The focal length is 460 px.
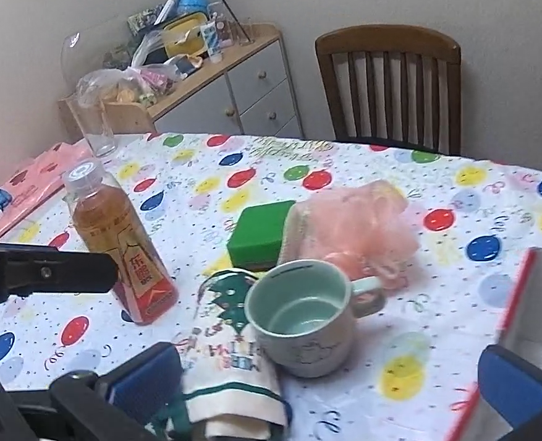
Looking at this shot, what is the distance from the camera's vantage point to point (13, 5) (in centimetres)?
94.5

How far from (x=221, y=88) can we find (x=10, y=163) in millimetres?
586

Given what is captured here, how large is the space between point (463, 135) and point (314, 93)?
0.490 metres

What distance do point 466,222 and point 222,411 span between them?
1.139ft

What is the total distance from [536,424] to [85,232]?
440 mm

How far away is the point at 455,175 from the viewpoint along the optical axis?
57.9cm

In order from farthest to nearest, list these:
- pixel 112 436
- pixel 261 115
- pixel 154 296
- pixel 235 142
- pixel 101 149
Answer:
pixel 261 115
pixel 101 149
pixel 235 142
pixel 154 296
pixel 112 436

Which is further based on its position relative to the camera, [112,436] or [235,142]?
[235,142]

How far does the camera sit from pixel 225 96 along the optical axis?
1188 mm

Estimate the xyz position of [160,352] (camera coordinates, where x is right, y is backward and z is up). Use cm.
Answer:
(-3.0, -11.8, -3.5)

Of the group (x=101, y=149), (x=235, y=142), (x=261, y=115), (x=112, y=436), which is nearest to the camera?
(x=112, y=436)

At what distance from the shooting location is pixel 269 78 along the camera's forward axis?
134.8 centimetres

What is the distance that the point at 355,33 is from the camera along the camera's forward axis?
3.974 ft

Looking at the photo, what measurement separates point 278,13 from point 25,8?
753 mm

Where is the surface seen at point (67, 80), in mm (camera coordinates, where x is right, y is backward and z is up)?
(-530, -1068, 359)

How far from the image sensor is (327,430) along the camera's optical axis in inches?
13.54

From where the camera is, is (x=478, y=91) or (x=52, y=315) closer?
(x=52, y=315)

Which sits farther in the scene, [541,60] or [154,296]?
[541,60]

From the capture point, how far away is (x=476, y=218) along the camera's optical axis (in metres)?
0.503

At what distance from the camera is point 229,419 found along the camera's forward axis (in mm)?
332

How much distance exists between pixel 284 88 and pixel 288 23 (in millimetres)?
209

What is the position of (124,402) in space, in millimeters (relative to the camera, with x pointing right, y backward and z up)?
(-34, -95, -40)

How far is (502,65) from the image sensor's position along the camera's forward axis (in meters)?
1.081
